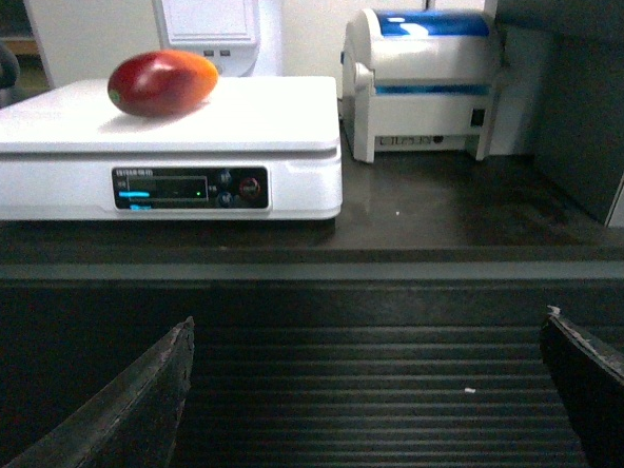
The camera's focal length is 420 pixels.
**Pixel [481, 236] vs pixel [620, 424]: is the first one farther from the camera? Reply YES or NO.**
YES.

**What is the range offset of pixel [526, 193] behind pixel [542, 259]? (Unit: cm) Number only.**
8.9

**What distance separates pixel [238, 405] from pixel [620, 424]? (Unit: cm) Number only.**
42.2

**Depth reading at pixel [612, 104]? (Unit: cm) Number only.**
36.8

